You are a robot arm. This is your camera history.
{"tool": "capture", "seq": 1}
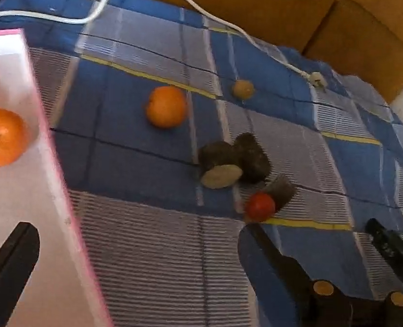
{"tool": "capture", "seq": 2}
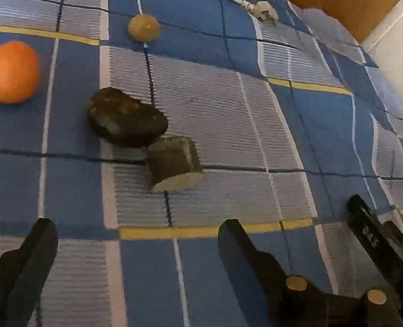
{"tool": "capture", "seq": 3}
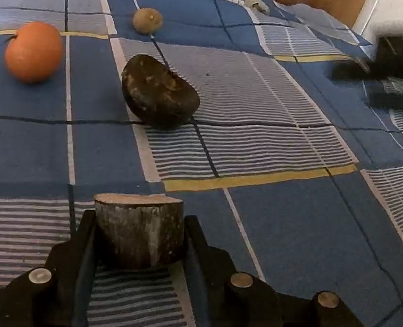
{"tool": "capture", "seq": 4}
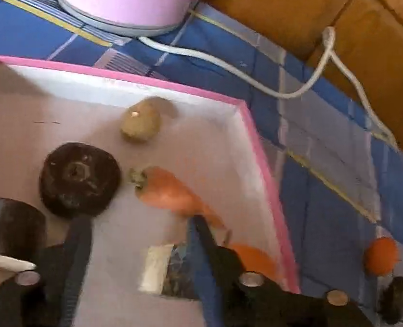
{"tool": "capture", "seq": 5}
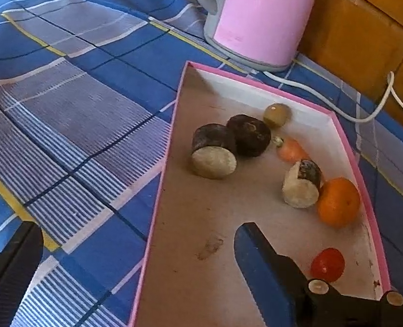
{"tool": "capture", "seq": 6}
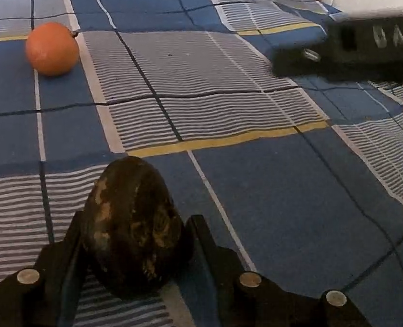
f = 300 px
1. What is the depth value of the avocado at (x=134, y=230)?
0.088 metres
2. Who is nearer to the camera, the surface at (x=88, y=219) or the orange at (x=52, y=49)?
the surface at (x=88, y=219)
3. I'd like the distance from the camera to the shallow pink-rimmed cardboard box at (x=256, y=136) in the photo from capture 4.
0.215 metres
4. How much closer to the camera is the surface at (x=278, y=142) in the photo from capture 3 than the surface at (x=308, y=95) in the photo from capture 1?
0.226 metres
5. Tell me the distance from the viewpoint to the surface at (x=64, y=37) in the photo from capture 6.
0.168 metres
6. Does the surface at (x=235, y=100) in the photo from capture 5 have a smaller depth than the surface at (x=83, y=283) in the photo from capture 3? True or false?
false
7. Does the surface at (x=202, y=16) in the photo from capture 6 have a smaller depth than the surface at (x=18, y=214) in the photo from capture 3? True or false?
false
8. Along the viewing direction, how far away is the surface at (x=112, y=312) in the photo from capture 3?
0.096 metres
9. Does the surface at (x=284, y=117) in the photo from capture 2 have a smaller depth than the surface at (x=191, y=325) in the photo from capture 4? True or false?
false
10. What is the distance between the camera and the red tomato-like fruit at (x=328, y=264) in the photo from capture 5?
0.191 metres
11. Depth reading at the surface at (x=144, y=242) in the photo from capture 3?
0.094 metres
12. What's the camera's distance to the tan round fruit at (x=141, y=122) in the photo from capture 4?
0.183 metres
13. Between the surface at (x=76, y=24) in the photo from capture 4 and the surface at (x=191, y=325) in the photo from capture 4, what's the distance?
0.259 metres
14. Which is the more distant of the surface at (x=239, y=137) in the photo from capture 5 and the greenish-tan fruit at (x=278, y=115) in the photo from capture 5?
the greenish-tan fruit at (x=278, y=115) in the photo from capture 5
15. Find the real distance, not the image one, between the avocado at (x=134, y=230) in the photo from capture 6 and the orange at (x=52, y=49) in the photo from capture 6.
0.142 metres
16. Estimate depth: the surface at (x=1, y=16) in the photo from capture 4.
0.201 metres
